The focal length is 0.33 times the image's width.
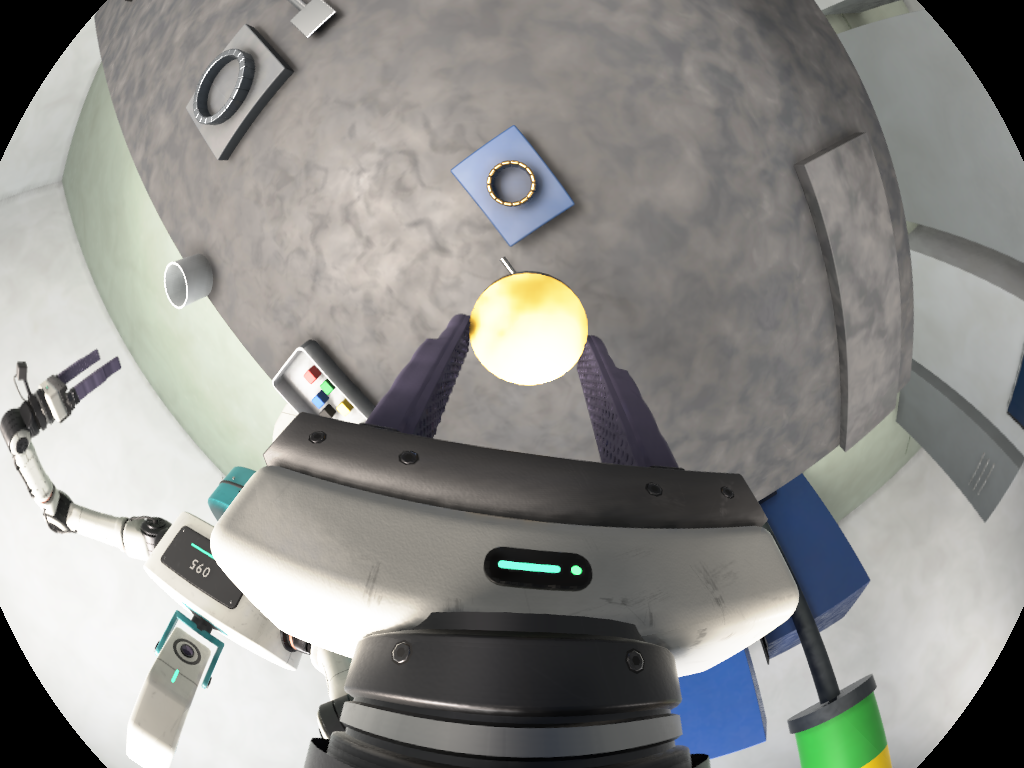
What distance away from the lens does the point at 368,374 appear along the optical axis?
0.382m

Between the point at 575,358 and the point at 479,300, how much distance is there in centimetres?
6.7

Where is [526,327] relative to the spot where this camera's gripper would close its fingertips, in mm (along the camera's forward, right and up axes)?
(-13, 0, 7)

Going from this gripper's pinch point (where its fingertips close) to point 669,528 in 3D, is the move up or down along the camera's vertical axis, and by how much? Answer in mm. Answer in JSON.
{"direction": "down", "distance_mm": 59}

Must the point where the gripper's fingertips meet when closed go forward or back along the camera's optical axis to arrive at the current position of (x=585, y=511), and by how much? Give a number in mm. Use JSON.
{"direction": "back", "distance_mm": 140}

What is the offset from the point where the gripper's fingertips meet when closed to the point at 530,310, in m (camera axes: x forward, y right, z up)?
(-0.018, 0.002, 0.016)

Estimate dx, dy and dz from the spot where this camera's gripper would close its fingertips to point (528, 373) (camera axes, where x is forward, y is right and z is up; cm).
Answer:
(0.1, 0.2, -1.9)

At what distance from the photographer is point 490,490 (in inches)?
2.67

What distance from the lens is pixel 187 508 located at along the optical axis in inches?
53.90

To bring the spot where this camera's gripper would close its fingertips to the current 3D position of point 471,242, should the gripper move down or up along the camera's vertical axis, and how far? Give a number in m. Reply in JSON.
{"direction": "up", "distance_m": 0.111}

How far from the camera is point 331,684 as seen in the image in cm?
21.2

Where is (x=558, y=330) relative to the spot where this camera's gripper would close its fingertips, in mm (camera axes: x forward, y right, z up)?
(-13, 19, 5)

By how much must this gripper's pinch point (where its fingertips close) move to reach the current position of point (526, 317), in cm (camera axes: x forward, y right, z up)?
(-1.6, 0.0, 1.2)

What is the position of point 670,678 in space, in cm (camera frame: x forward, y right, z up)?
(3.4, 2.5, -4.6)

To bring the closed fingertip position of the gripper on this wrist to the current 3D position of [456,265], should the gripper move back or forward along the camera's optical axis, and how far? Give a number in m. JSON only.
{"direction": "forward", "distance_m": 0.110}

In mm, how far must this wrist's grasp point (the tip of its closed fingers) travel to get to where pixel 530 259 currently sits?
141

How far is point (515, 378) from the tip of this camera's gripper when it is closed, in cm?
2.3

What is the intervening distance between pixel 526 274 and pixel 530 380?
0.066m

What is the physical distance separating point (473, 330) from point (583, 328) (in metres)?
0.065

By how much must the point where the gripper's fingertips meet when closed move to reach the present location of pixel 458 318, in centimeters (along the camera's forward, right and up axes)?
(-1.7, -3.9, 1.2)
